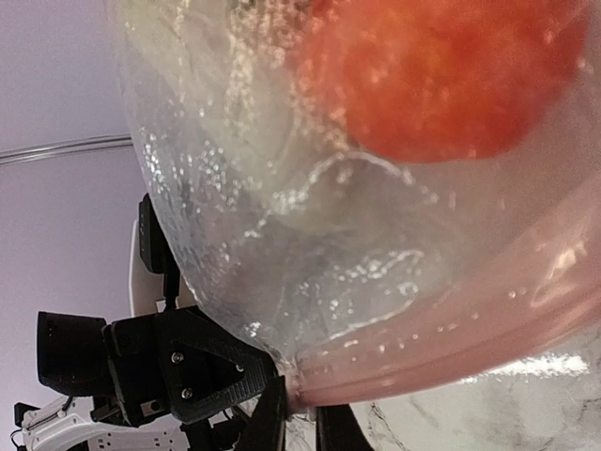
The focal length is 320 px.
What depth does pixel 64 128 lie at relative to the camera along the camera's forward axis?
2.275ft

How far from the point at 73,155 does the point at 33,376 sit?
63.0cm

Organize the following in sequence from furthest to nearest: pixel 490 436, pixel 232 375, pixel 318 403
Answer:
pixel 232 375 → pixel 490 436 → pixel 318 403

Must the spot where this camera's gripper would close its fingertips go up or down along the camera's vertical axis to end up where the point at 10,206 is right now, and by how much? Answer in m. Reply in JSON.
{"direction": "up", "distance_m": 0.099}

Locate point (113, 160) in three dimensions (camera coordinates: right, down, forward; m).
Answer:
(-0.530, -0.184, 0.839)

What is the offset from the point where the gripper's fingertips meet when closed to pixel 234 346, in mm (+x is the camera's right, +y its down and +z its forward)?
(-29, 5, 45)

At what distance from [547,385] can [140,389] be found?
19.9cm

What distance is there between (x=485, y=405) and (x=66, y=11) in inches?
28.17

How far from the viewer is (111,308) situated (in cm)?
72.6

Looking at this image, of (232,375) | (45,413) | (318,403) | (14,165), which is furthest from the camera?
(14,165)

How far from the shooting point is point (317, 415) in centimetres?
7.3

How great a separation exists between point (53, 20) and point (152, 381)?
2.021ft

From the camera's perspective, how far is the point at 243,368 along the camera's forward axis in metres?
0.136

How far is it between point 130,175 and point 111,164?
0.232ft

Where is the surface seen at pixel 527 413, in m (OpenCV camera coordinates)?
(0.094, 0.077, 0.090)

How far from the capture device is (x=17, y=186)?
27.19 inches

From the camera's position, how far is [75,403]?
9.92 inches

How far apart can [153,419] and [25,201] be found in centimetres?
87.6

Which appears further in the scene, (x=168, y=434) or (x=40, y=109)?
(x=40, y=109)

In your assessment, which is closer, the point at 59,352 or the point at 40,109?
the point at 59,352

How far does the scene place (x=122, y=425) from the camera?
9.99 inches

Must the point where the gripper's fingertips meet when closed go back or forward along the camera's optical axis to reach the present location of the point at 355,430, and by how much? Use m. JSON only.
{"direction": "back", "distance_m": 0.032}

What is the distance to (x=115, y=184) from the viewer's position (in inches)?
32.40

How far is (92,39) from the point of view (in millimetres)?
473

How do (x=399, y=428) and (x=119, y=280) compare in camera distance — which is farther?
(x=119, y=280)

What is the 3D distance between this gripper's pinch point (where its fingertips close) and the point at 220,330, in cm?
6.7

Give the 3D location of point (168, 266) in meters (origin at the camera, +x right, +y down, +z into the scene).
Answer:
(-0.074, 0.026, 0.182)
